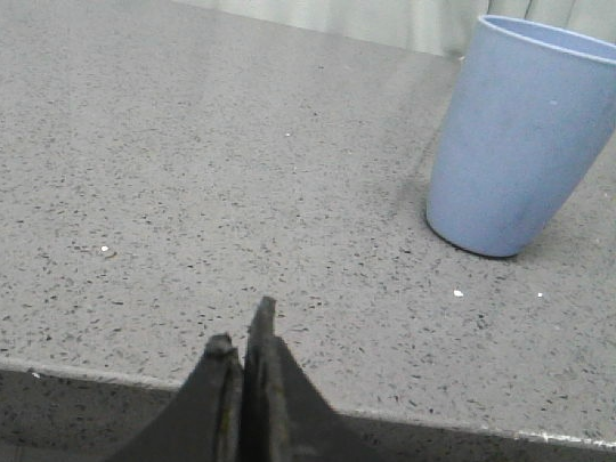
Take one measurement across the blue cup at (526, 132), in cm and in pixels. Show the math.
Physical size ≈ 12.0 cm
Edge pixels: (487, 255), (560, 29)
Size in the image = √((560 − 487)² + (255 − 29)²) = 237 px
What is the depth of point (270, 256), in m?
0.256
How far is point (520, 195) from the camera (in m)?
0.266
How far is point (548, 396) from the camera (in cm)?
21.0
